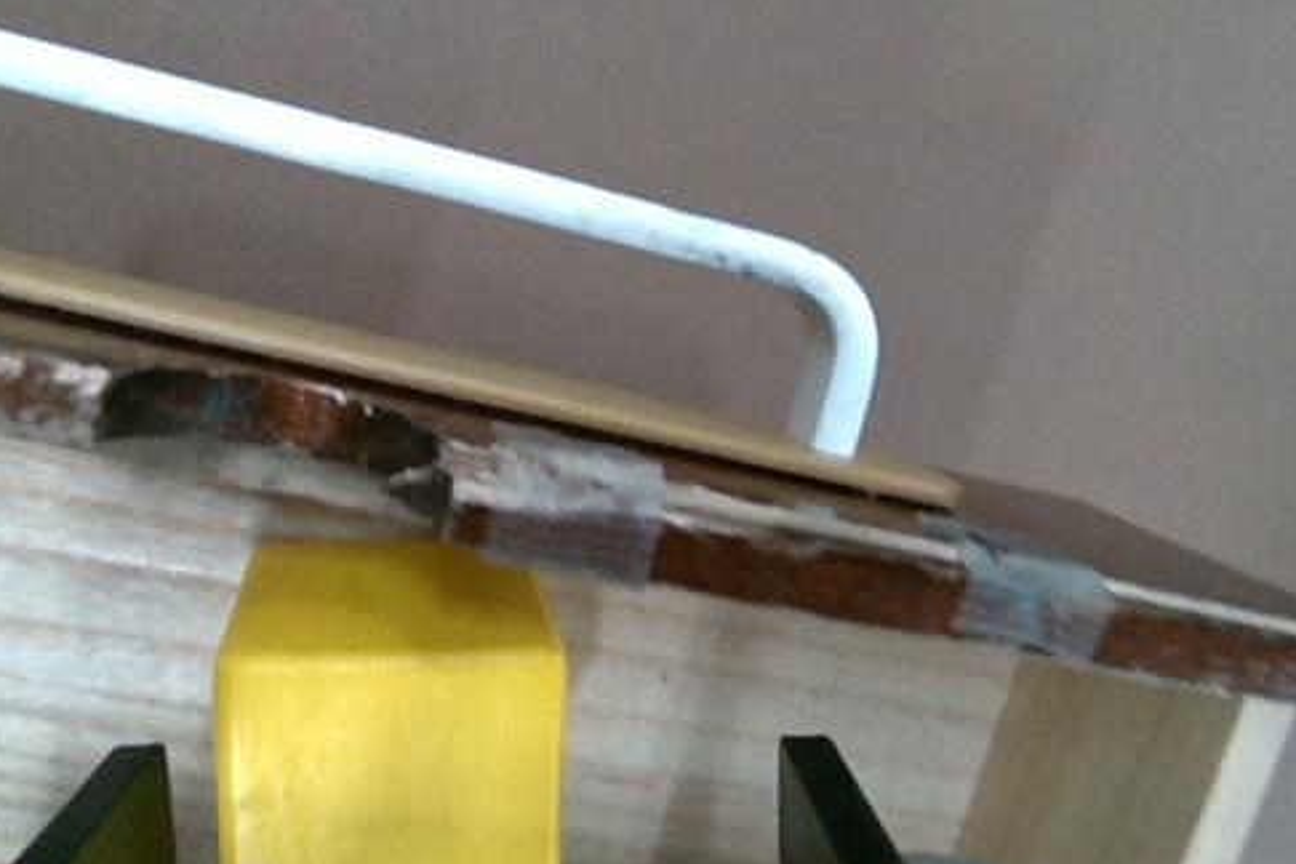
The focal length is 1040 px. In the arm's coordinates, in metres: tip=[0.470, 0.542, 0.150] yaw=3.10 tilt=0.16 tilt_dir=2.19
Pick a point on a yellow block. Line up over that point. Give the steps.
Yellow block: pixel (388, 753)
Going straight down, the gripper lands at: (477, 758)
Error right in the picture ≈ -0.013 m
Error up in the picture ≈ 0.014 m
Picture right, in the arm's axes = (cos(yaw), sin(yaw)) = (cos(3.10), sin(3.10)) = (-0.999, 0.042)
Picture up, in the arm's axes = (-sin(yaw), cos(yaw)) = (-0.042, -0.999)
Move = error right · picture right + error up · picture up = -0.013 · (-0.999, 0.042) + 0.014 · (-0.042, -0.999) = (0.012, -0.015) m
New position = tip + move = (0.470, 0.542) + (0.012, -0.015) = (0.482, 0.527) m
Length of the move = √(0.012² + (-0.015)²) = 0.019 m
Lined up to begin with (within 0.02 m)? 0.019 < 0.02, so yes
